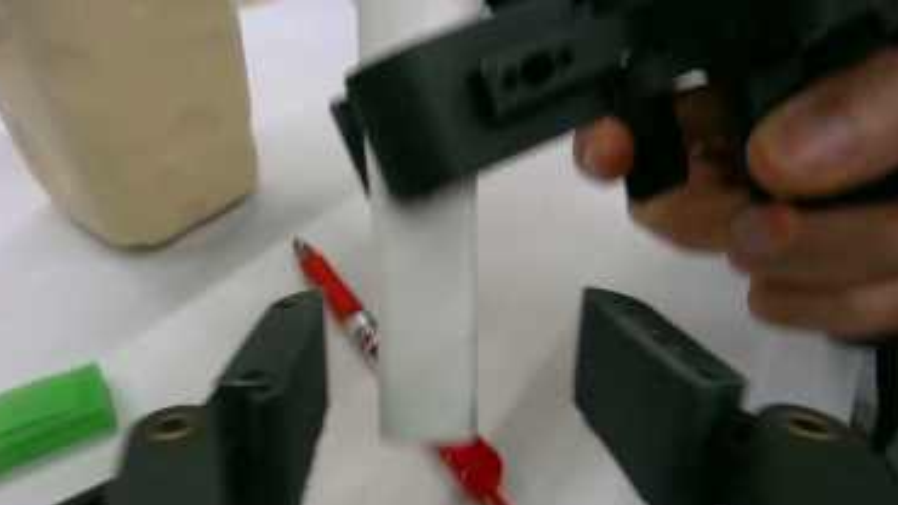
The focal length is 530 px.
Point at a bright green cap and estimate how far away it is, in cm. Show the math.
Pixel: (54, 411)
Opposite edges: (19, 389), (44, 455)
Span in pixels = sqrt((44 - 19)^2 + (455 - 389)^2) = 71 px
True span: about 2.3 cm
Depth = focal length * true span / span in pixels = 530 * 2.3 / 71 = 17.2 cm
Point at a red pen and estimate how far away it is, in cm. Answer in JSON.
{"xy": [472, 460], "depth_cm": 16.9}
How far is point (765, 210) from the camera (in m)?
0.124
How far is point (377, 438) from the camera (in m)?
0.184
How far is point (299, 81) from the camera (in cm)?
37.9
